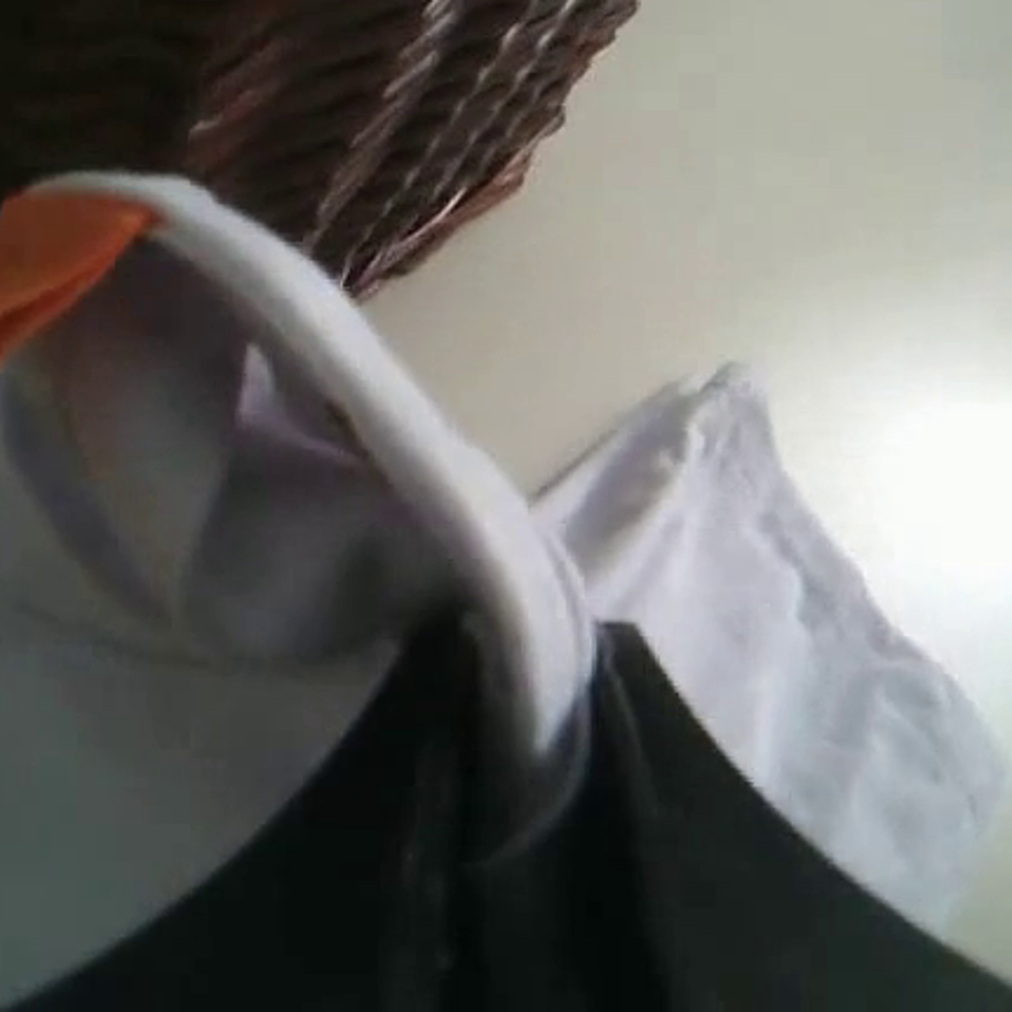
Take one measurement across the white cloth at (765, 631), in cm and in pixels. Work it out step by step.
Actual span ≈ 20.0 cm
Endpoints: (625, 424), (950, 905)
Apparent span = √((950 − 625)² + (905 − 424)²) = 581 px
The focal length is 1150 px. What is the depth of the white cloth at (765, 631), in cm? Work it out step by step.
Distance from the camera = focal length × actual span / apparent span = 1150 × 20.0 / 581 = 39.6 cm
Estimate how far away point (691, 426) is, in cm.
45.4
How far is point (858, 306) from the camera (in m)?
0.550
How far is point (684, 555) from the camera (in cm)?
41.8
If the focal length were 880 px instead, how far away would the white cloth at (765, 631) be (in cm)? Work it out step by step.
Distance from the camera = focal length × actual span / apparent span = 880 × 20.0 / 581 = 30.3 cm
